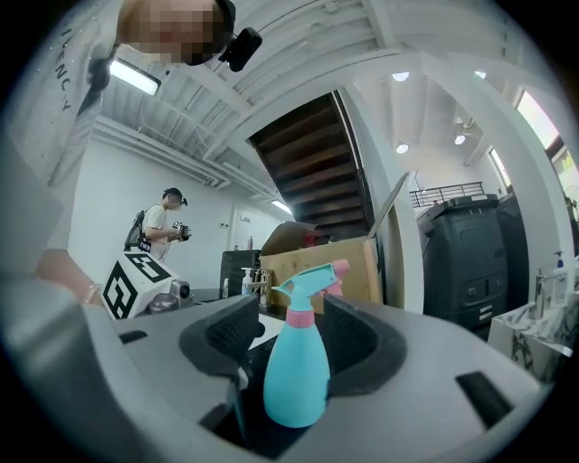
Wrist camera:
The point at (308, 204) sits 2.4 meters from the camera.
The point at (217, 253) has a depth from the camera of 2.4 meters.
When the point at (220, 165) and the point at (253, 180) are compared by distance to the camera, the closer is the point at (220, 165).
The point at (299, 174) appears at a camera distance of 2.0 meters.
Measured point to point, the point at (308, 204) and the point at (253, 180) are 1.1 meters apart.
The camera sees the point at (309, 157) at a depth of 1.8 meters.
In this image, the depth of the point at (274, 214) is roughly 3.9 meters.
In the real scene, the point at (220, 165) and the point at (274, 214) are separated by 2.2 meters, point to point.
